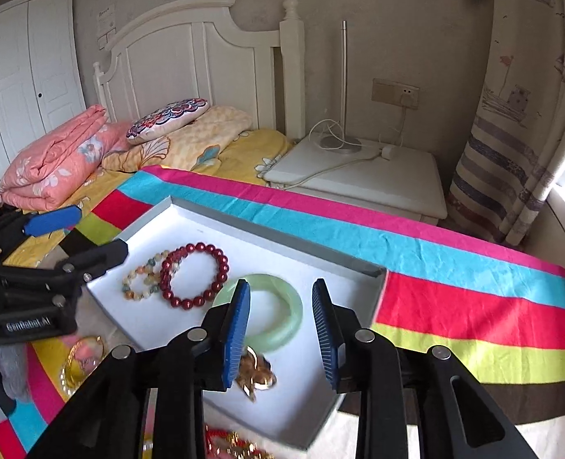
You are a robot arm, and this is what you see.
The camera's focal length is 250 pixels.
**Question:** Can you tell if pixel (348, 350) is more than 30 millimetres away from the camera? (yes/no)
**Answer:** yes

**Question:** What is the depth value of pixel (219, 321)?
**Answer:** roughly 85 millimetres

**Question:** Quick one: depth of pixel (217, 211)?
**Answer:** roughly 294 millimetres

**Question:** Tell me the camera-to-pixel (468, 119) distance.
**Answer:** roughly 677 millimetres

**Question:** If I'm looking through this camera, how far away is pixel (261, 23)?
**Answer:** roughly 761 millimetres

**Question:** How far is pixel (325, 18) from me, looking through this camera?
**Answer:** roughly 673 millimetres

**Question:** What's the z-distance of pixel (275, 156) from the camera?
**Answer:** roughly 849 millimetres

